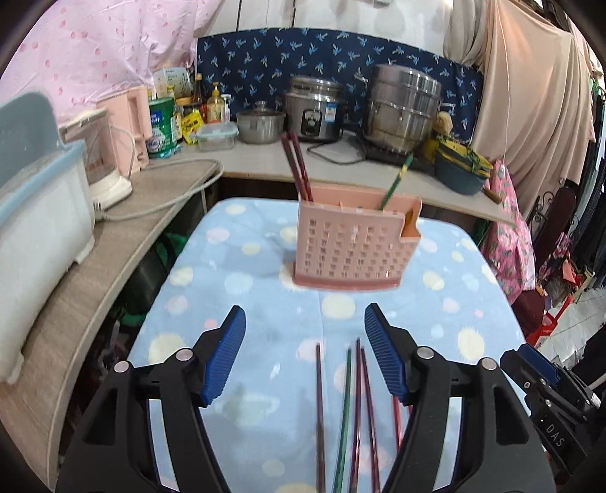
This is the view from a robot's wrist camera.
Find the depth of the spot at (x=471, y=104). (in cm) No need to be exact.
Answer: About 75 centimetres
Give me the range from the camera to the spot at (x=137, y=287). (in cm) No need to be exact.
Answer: About 46 centimetres
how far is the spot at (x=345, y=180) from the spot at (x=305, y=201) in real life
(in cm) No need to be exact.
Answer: About 37 centimetres
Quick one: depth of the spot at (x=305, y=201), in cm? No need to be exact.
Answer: About 28 centimetres
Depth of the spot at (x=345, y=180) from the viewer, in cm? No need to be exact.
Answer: About 61 centimetres
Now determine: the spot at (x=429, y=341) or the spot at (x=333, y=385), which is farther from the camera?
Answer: The spot at (x=429, y=341)
